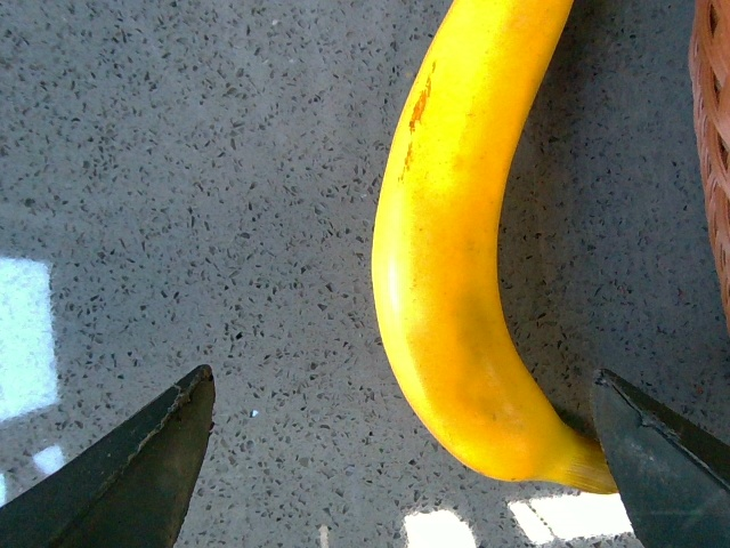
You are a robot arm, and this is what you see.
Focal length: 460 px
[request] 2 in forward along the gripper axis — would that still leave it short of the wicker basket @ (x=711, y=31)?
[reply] Yes
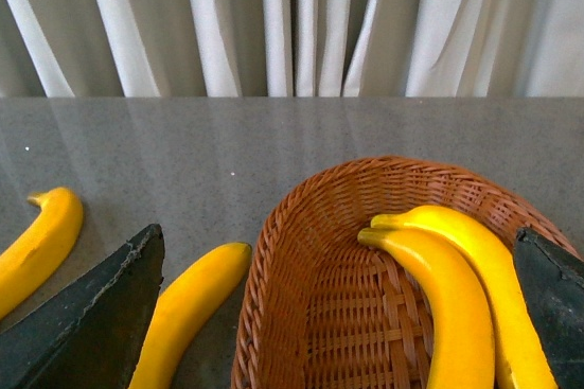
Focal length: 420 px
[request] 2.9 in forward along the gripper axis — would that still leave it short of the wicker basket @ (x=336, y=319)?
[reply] Yes
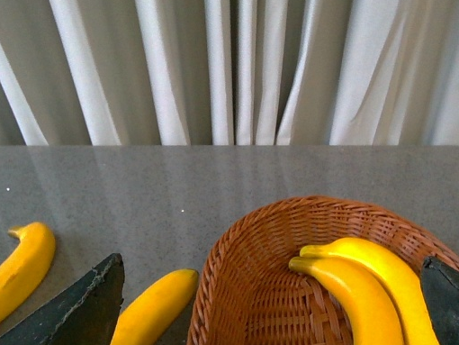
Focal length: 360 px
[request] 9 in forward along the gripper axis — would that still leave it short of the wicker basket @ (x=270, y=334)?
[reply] No
